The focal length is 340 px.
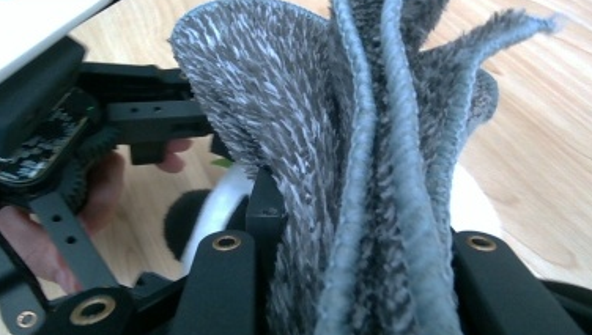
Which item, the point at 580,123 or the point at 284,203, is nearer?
the point at 284,203

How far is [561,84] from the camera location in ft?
0.72

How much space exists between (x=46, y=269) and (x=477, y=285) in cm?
14.5

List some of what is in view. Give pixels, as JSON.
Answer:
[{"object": "grey fuzzy cloth", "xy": [350, 137]}]

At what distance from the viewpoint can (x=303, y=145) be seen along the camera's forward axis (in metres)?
0.09

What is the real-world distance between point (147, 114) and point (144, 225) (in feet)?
0.37

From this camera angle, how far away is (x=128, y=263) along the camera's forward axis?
0.23 metres

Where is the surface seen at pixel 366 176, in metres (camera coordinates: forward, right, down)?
(0.072, 0.015, 0.002)

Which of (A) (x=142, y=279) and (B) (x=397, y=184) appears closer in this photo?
(B) (x=397, y=184)

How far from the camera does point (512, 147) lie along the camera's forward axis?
0.21m

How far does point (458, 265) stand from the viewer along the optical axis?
67 millimetres

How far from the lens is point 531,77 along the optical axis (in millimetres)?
226

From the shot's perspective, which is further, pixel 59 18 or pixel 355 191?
pixel 59 18

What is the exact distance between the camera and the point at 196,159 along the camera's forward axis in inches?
10.16

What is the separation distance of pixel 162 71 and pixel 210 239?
0.423ft

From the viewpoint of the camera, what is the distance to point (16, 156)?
12.9 centimetres

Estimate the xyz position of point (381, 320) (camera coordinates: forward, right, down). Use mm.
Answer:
(59, 15, 26)

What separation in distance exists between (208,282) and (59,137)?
4.49 inches
